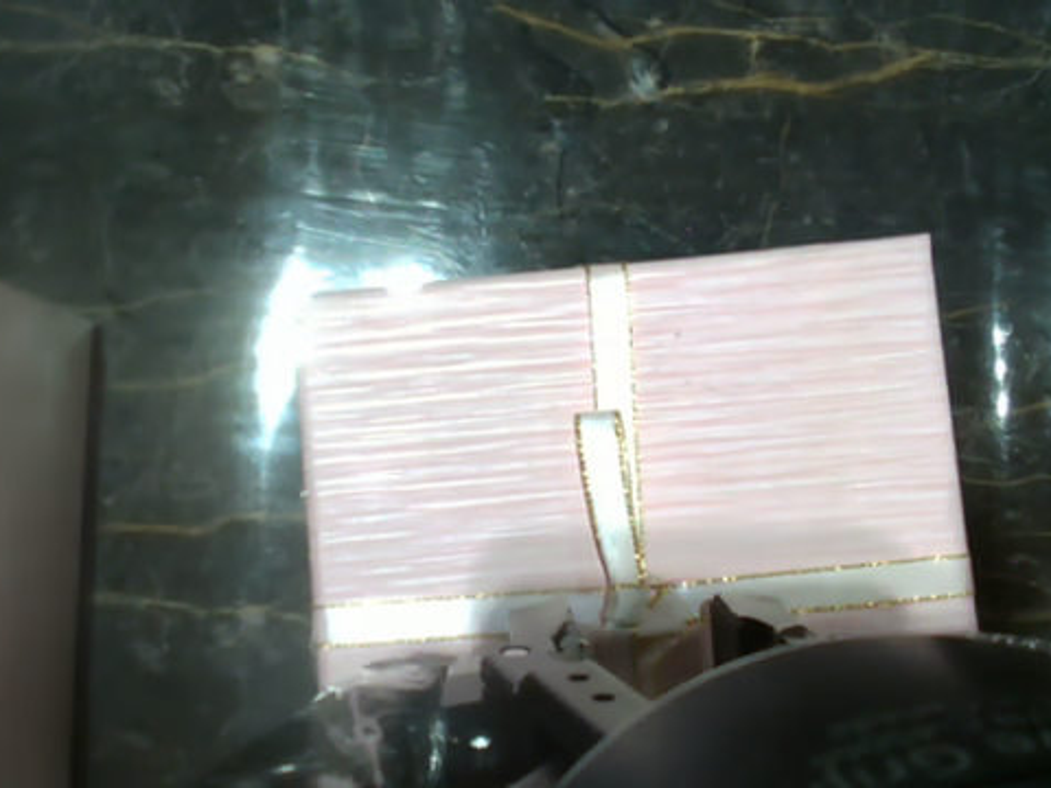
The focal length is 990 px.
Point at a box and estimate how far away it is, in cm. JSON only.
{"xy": [767, 349], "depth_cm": 22.9}
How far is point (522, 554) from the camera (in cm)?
22.5
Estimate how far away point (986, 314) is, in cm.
26.4
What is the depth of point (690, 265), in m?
0.230
